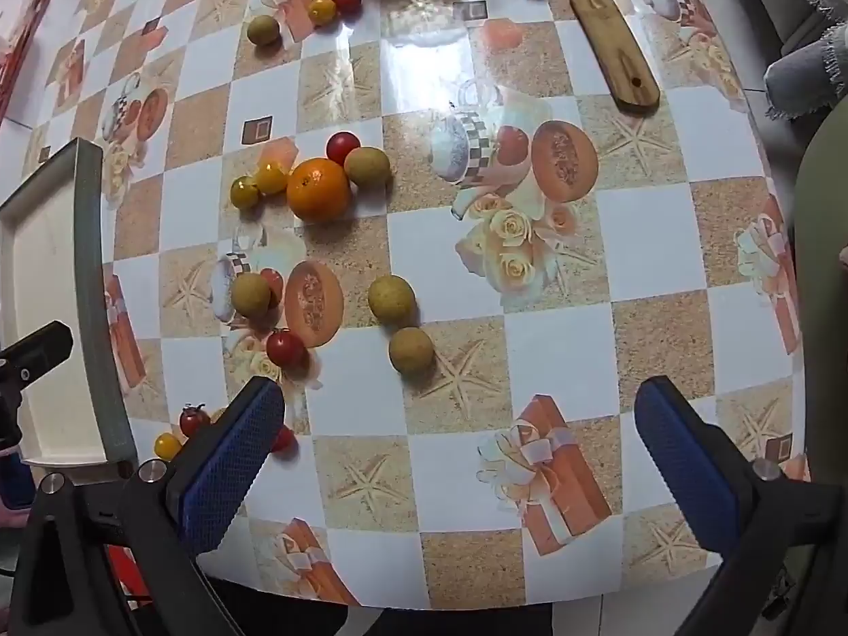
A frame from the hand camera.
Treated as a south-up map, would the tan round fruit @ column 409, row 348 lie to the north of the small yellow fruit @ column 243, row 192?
Yes.
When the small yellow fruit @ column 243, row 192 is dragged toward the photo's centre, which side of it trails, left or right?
Left.
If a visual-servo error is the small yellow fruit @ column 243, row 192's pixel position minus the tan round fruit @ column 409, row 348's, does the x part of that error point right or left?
Left.
